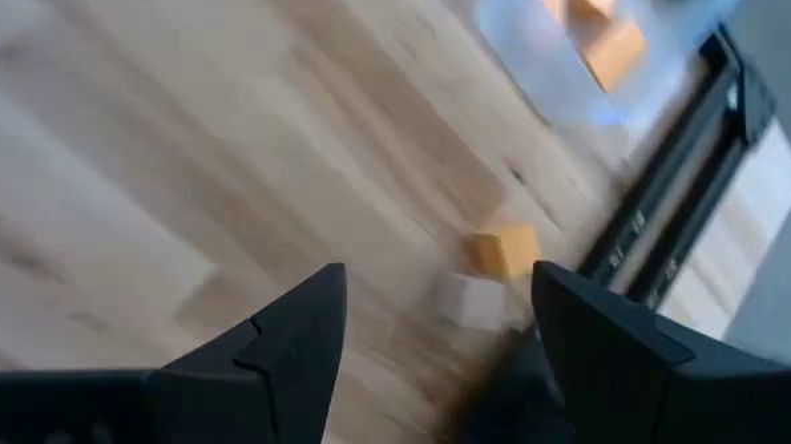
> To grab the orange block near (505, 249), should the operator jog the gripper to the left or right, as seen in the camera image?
right
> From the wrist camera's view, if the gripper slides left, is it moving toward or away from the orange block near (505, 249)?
away from
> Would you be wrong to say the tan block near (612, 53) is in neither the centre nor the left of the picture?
no
